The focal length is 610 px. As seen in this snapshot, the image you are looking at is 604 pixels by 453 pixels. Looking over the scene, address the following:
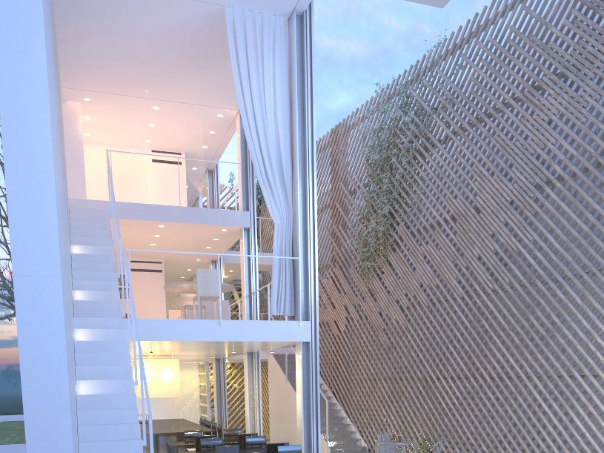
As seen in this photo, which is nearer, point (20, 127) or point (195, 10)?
point (20, 127)

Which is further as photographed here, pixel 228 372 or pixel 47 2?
pixel 228 372

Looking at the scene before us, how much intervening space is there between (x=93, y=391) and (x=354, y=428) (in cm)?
434

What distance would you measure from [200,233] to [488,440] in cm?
389

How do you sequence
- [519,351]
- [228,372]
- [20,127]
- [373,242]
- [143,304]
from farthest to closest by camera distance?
[228,372] → [143,304] → [373,242] → [519,351] → [20,127]

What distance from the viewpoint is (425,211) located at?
6.74m

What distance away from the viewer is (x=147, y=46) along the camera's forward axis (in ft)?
19.9

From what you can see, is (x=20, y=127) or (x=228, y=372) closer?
(x=20, y=127)

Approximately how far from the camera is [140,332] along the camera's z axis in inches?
182

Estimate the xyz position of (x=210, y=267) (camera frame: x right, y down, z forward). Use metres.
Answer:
(-1.25, 0.54, 8.72)

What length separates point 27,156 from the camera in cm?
284

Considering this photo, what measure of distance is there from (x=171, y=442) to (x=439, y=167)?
12.8ft

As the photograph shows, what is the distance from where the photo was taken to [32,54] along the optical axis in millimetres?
2947

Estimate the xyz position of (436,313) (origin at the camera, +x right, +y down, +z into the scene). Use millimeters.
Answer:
(1365, 843, 6319)

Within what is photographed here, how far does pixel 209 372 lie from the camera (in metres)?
10.4

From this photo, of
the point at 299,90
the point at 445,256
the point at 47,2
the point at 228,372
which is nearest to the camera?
the point at 47,2

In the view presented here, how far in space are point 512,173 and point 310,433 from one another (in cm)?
279

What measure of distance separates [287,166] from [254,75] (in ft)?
2.24

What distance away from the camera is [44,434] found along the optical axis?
8.40 ft

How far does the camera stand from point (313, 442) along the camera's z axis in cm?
485

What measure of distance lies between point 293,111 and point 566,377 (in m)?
3.01

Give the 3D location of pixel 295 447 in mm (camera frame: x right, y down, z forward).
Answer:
(-54, 1612, 4455)

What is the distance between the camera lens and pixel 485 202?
19.5 ft
